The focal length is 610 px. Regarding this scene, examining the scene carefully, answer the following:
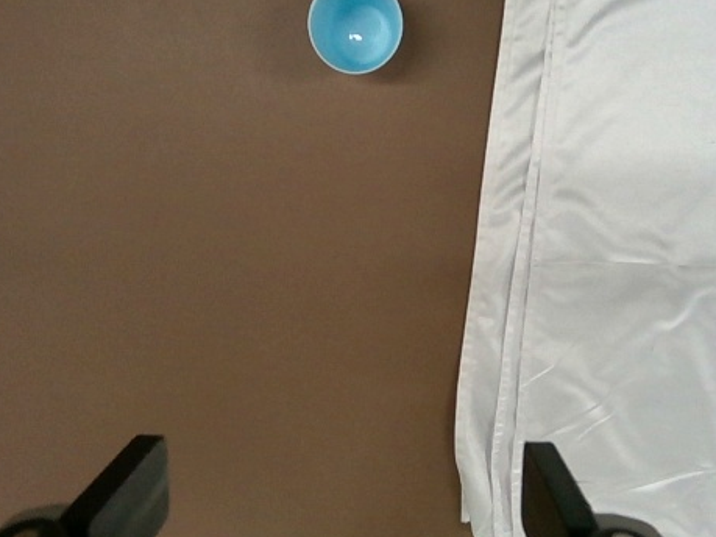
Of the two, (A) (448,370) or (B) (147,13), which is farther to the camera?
(A) (448,370)

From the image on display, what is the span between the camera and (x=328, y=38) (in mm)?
536

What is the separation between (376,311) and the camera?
62.5 centimetres

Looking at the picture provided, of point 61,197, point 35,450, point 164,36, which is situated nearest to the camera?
point 164,36

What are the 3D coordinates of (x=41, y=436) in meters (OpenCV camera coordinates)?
(-0.354, 0.187, 0.697)

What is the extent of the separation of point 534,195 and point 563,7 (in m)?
0.174

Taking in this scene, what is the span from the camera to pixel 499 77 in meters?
0.551

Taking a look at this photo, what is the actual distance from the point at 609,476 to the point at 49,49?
721 mm

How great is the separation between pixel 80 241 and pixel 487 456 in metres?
0.484

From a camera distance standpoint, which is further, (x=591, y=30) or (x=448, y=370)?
(x=448, y=370)

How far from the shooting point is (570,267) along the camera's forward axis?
59.3 centimetres

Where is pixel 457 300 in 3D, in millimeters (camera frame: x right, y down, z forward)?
(102, 32, 614)

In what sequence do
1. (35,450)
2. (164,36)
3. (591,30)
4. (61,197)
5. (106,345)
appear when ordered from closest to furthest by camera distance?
(591,30) < (164,36) < (61,197) < (106,345) < (35,450)

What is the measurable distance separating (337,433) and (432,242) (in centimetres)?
23.5

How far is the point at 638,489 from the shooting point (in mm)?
653

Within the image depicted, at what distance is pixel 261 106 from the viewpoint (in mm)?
579

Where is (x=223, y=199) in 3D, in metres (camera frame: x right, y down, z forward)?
(-0.133, -0.070, 0.606)

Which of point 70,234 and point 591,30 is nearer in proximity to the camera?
point 591,30

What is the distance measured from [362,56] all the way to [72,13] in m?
0.279

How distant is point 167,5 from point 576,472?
0.632m

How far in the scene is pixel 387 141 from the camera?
22.72 inches

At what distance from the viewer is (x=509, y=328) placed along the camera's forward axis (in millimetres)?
615

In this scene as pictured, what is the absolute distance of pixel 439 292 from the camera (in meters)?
0.614
